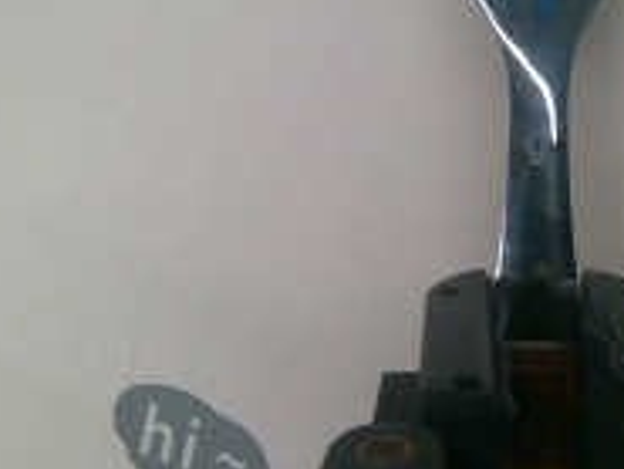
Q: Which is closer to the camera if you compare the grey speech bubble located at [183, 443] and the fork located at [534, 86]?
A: fork
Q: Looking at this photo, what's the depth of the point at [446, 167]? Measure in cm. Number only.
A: 12.1
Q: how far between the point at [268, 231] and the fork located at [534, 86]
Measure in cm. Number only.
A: 5.9
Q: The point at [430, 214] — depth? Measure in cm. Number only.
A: 12.2
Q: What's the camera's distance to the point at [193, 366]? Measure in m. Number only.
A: 0.140
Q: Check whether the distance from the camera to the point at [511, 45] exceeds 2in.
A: Yes
